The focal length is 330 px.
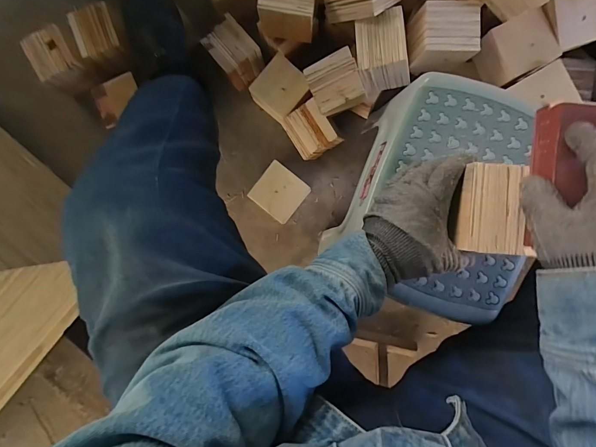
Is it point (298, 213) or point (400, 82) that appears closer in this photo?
point (400, 82)

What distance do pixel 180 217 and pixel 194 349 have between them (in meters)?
0.120

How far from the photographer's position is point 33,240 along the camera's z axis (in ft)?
1.690

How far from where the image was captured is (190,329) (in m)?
0.270

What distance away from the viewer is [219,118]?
30.75 inches

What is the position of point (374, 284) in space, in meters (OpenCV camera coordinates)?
(0.077, 0.062, 0.334)

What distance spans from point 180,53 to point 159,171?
44.1 cm

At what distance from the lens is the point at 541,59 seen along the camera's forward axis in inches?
22.66

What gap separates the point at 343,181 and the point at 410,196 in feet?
1.290

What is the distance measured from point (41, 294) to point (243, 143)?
1.556 ft

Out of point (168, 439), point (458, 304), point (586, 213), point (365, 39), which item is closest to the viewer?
point (168, 439)

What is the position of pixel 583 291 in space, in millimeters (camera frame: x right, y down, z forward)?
(220, 52, 255)

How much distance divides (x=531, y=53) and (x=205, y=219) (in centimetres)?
62.6

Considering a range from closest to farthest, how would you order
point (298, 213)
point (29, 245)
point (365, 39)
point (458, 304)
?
point (458, 304) → point (29, 245) → point (365, 39) → point (298, 213)

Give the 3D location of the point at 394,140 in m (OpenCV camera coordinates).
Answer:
(0.129, -0.110, 0.443)

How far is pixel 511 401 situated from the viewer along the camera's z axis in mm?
370

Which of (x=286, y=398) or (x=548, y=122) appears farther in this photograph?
(x=548, y=122)

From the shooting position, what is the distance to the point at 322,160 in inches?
29.57

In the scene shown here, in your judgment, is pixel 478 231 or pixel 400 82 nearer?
pixel 478 231

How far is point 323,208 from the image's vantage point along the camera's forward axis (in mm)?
754

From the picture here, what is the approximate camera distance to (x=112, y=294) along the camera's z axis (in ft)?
0.954

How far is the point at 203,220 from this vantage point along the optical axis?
0.332m

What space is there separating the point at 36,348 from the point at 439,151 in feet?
2.658
